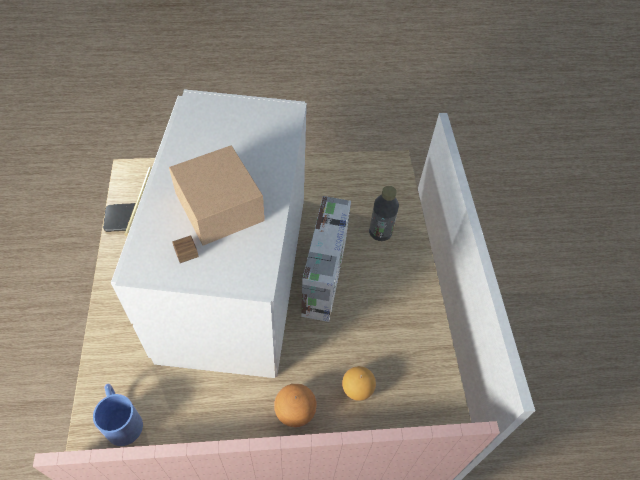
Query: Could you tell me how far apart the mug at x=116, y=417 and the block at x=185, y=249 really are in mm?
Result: About 393 mm
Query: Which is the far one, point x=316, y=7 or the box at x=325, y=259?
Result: Point x=316, y=7
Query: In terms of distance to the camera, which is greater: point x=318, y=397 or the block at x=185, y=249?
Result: Point x=318, y=397
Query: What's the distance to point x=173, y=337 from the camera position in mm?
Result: About 1008 mm
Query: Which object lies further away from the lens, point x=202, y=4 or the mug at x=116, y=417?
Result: Point x=202, y=4
